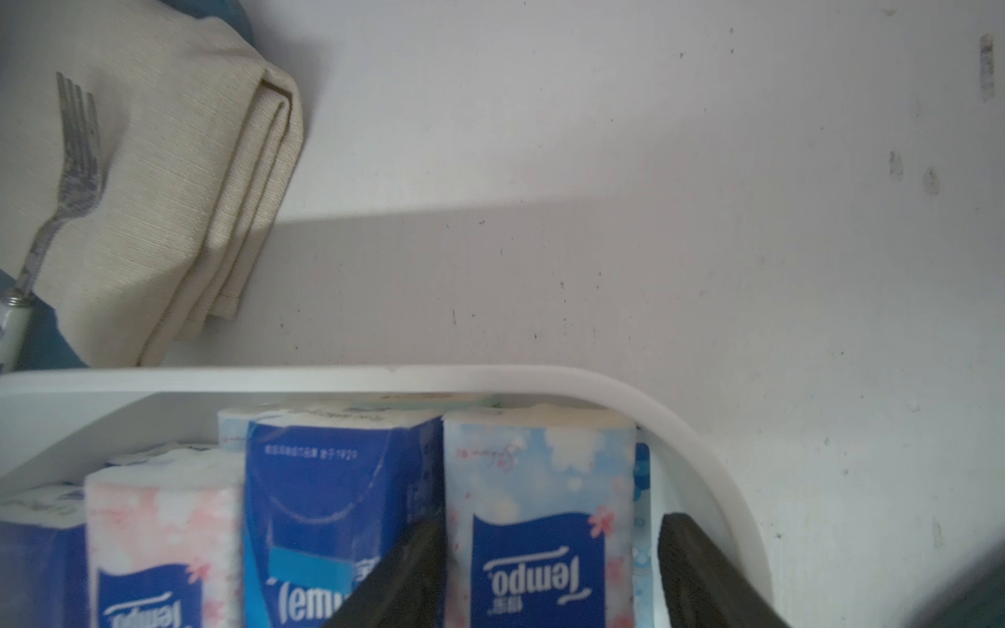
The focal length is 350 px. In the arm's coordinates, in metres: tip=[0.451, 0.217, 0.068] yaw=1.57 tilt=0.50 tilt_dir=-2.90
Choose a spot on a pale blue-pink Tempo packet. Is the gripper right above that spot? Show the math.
Pale blue-pink Tempo packet: pixel (539, 479)
Where the gripper would land: (539, 528)
Error right in the picture ~ 0.002 m
Error up in the picture ~ 0.022 m
Picture right, in the arm's axes = (cos(yaw), sin(yaw)) = (cos(1.57), sin(1.57)) = (0.001, 1.000)
Picture up, in the arm's axes = (-sin(yaw), cos(yaw)) = (-1.000, 0.001)
Move = error right * picture right + error up * picture up = 0.002 * (0.001, 1.000) + 0.022 * (-1.000, 0.001) = (-0.022, 0.002) m
Target = tip + move = (0.451, 0.217) + (-0.022, 0.002) = (0.429, 0.219) m
Distance to move = sqrt((-0.022)**2 + 0.002**2) = 0.022 m
Lined up (within 0.02 m)? 0.022 >= 0.02, so no
